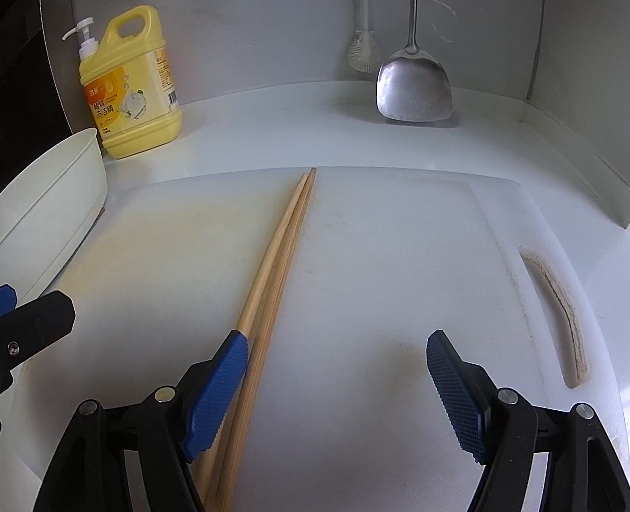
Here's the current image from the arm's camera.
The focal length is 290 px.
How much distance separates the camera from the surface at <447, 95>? 28.9 cm.
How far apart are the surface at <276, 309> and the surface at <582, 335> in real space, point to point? 17.6 cm.
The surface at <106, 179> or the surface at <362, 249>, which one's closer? The surface at <362, 249>.
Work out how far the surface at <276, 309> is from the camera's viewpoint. 14.2 cm.
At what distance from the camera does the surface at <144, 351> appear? 13.1 cm.
